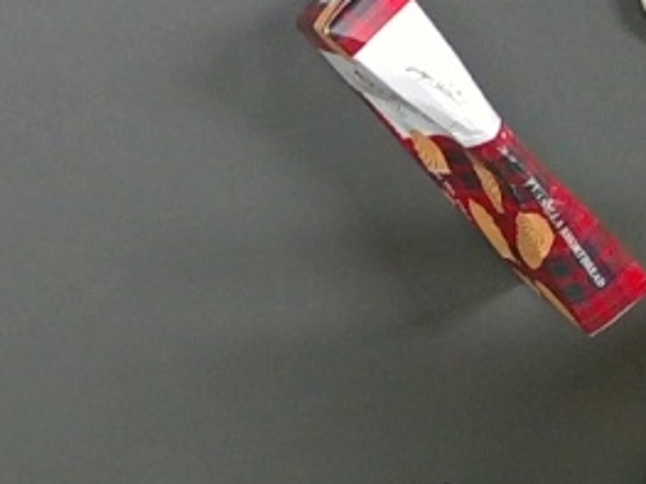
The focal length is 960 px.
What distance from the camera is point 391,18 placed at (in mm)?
437

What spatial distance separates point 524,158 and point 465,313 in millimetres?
149

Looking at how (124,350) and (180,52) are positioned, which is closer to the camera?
(180,52)

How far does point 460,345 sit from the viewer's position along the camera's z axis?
0.603 metres

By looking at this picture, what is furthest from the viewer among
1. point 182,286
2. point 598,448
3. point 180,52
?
point 598,448

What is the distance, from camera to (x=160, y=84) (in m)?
0.537

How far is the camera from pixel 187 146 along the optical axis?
54.8cm

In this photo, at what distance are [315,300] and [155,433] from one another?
0.428 ft

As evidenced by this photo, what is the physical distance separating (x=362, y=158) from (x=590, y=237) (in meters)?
0.140

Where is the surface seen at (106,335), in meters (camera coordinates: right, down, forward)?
(-0.132, 0.057, 0.573)

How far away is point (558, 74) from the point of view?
0.567 meters

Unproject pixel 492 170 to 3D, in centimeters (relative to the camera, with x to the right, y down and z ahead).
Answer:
(8.1, -3.5, 47.8)

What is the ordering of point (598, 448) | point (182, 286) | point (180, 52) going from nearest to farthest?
point (180, 52) → point (182, 286) → point (598, 448)

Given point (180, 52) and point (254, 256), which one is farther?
point (254, 256)

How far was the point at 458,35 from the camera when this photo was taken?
21.76 inches

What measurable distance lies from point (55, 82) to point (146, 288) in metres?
0.134

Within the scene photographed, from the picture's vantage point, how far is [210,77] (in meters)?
0.539

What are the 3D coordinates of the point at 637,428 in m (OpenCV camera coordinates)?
(0.194, 0.116, 0.633)

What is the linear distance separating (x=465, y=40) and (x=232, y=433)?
27.6cm

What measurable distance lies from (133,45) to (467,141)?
0.644ft

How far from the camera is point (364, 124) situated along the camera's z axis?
55.9 cm

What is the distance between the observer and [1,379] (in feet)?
1.874

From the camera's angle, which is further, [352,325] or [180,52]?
[352,325]
